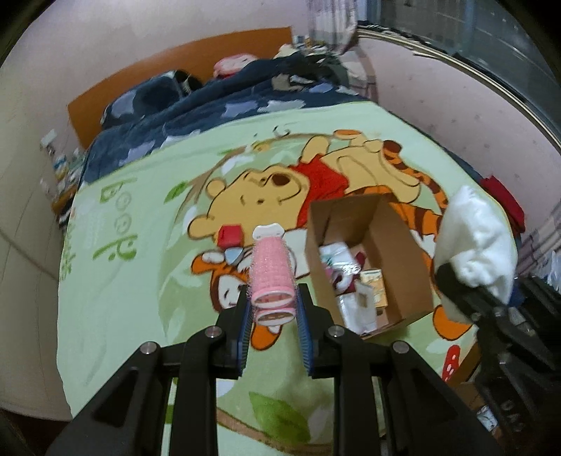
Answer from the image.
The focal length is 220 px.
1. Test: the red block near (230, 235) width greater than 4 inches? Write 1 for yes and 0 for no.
0
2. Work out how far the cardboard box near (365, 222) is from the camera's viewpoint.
The depth is 16.4 inches.
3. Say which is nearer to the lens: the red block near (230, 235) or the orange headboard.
That would be the red block.
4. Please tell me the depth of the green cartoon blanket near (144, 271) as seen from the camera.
That's 18.8 inches.
